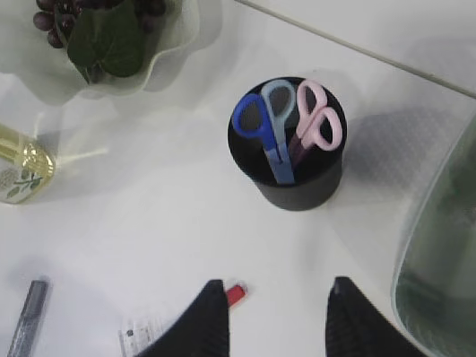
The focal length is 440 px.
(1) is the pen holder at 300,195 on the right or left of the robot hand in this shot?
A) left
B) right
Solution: B)
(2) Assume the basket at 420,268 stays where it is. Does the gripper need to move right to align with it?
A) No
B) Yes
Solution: B)
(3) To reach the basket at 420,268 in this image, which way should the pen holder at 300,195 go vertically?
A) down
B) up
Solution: A)
